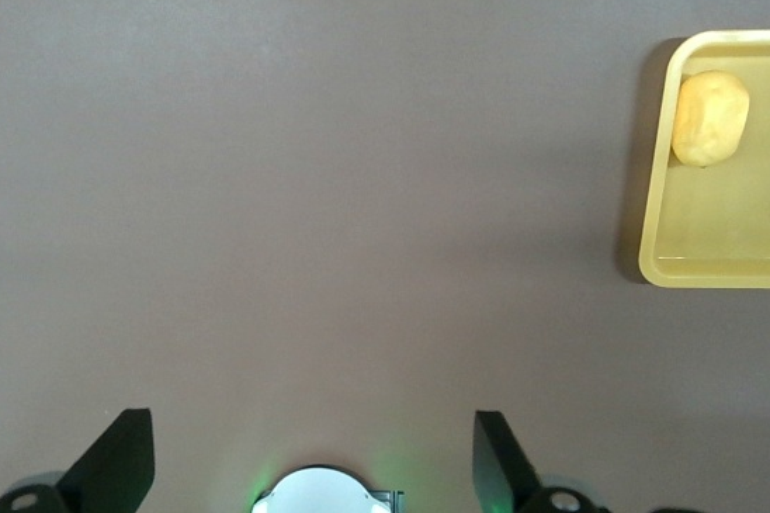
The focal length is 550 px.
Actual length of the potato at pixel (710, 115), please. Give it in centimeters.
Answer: 9.2 centimeters end to end.
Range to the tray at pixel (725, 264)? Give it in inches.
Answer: I'd estimate 23.4 inches.
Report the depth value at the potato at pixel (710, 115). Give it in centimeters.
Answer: Somewhere near 51.8 centimeters.
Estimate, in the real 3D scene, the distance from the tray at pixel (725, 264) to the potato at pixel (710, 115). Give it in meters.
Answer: 0.179 meters
